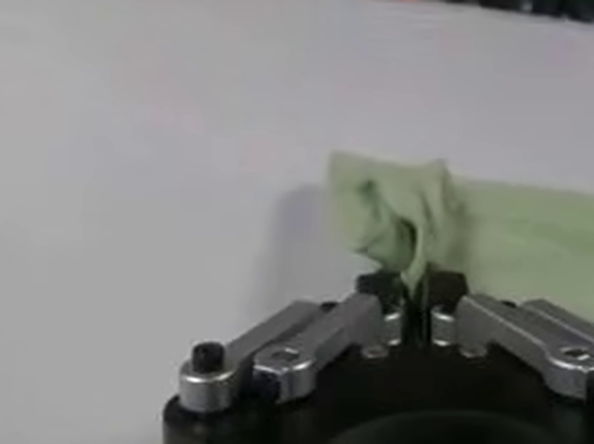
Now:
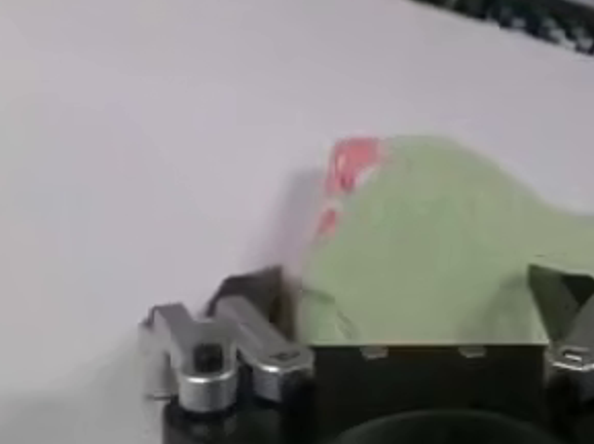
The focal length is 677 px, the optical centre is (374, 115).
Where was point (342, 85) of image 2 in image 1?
[396, 96]
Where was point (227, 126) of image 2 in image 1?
[284, 145]
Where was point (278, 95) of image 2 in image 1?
[333, 112]
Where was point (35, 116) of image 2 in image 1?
[110, 154]
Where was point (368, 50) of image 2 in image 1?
[423, 61]
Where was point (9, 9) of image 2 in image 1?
[86, 66]
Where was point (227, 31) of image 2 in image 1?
[284, 61]
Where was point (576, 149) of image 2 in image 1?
out of view
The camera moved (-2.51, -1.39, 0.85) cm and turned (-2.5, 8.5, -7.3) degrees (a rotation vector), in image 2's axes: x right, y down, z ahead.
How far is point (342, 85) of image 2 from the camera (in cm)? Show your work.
Match in image 1: (396, 96)
Lens distortion: small
Without the rotation = (396, 96) rotated by (2.5, -8.5, 7.3) degrees = (300, 63)
Disparity in x = 300 - 342 = -42 px
Pixels from centre = 300 - 374 = -74 px
Depth = (focal length * move right - pixels from centre * move ahead) / disparity = (677 * (-2.51) - (-74) * 0.85) / (-42) = (-1699.27 - (-62.9)) / (-42) = -1636.37 / (-42) = 39.0 cm
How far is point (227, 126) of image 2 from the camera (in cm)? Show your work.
Match in image 1: (284, 145)
Lens distortion: small
Without the rotation = (284, 145) rotated by (2.5, -8.5, 7.3) degrees = (178, 97)
Disparity in x = 178 - 227 = -49 px
Pixels from centre = 178 - 374 = -196 px
Depth = (focal length * move right - pixels from centre * move ahead) / disparity = (677 * (-2.51) - (-196) * 0.85) / (-49) = (-1699.27 - (-166.6)) / (-49) = -1532.67 / (-49) = 31.3 cm
